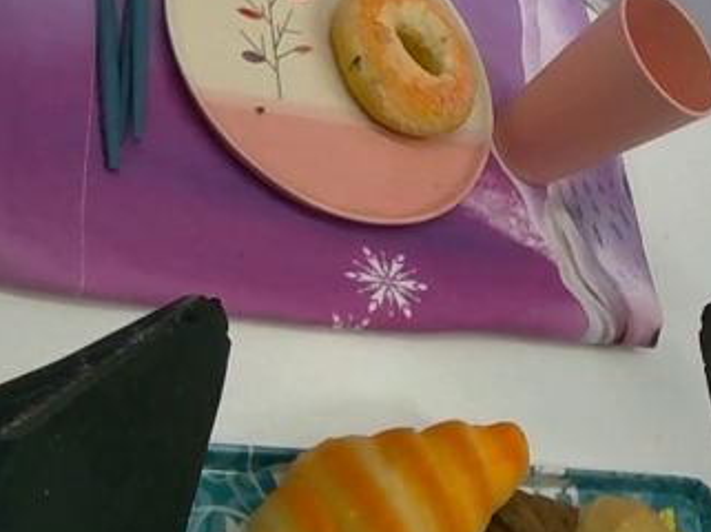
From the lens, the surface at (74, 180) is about 38.2 centimeters away.
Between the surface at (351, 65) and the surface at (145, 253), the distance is 15.9 centimeters.
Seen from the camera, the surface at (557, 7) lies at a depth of 64.1 centimeters.
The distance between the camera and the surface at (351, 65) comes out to 47.3 centimeters.
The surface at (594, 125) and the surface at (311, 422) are 23.4 centimeters apart.
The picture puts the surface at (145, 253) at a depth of 38.7 centimeters.
